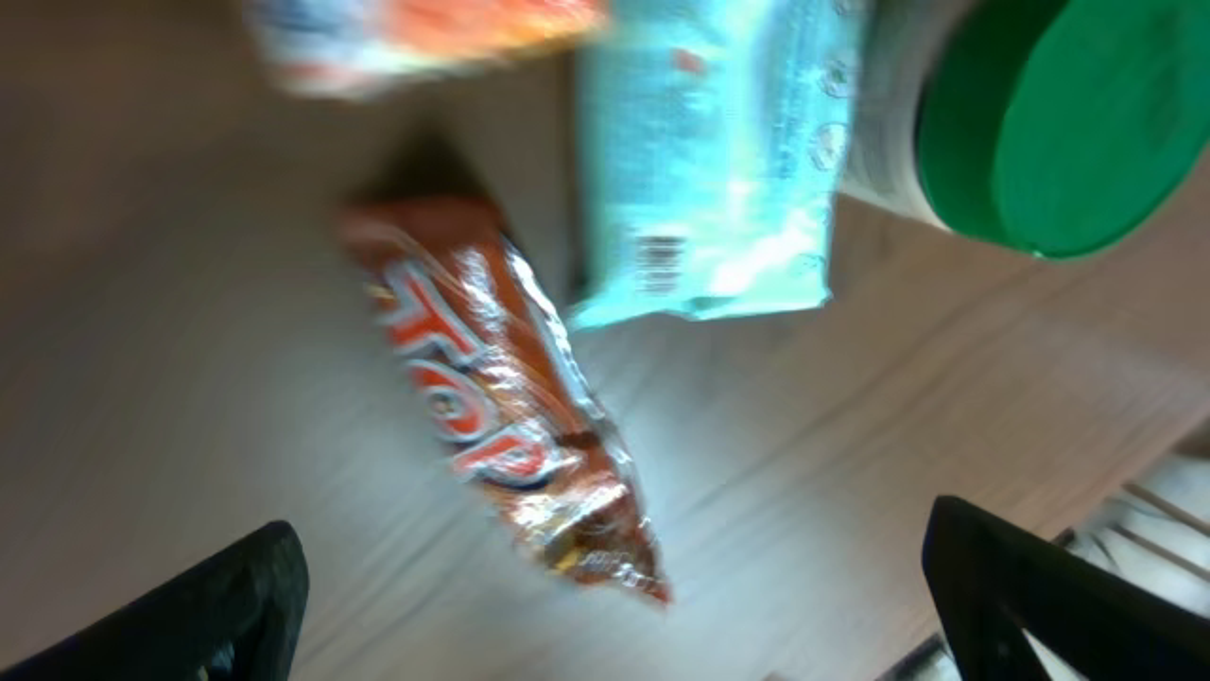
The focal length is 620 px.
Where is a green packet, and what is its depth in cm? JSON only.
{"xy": [715, 76], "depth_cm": 15.4}
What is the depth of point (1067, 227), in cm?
14.3
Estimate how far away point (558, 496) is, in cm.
21.8
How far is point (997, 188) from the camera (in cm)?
13.3
